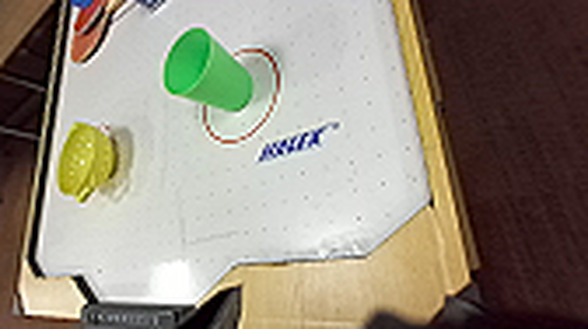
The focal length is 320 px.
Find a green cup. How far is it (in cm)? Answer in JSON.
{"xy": [208, 71], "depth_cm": 31.6}
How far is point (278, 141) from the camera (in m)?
0.34
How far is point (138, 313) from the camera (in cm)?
39.1
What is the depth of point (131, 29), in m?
0.60
